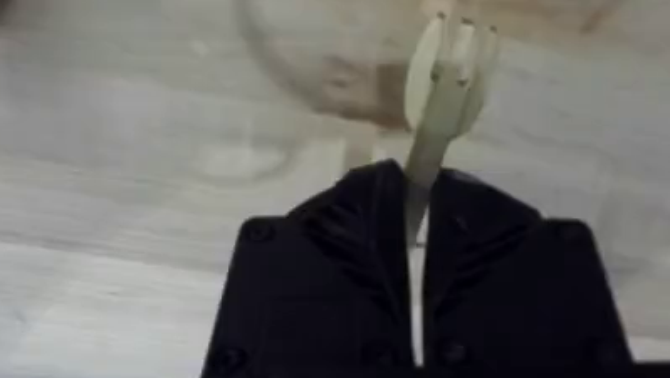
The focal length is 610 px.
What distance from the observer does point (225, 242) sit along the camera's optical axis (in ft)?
0.987

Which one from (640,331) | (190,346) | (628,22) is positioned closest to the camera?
(628,22)

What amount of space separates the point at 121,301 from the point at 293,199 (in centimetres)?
10.6

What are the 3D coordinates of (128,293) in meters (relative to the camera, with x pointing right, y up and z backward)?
(-0.100, -0.050, -0.321)

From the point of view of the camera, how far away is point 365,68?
251mm

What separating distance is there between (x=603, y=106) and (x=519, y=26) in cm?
5.2

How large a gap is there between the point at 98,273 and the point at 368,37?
177 millimetres

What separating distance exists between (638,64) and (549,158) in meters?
0.055

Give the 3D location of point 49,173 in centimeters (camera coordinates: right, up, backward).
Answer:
(-12.6, 0.7, -29.2)

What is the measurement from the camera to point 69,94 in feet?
0.890

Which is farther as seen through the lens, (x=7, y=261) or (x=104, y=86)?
(x=7, y=261)

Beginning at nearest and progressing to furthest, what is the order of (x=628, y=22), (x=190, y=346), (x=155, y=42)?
1. (x=628, y=22)
2. (x=155, y=42)
3. (x=190, y=346)

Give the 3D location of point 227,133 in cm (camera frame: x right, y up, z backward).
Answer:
(-4.6, 2.4, -27.3)

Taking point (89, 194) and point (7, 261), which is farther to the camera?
point (7, 261)

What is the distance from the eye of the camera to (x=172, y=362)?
0.340 metres

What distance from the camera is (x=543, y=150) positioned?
262mm

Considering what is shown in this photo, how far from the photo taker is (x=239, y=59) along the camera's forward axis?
0.256 metres

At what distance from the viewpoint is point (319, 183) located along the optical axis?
28.1cm

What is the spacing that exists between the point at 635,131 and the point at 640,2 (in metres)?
0.057

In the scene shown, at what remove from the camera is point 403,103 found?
25.7cm

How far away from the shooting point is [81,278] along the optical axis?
0.318 m

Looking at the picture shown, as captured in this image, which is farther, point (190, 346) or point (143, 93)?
point (190, 346)
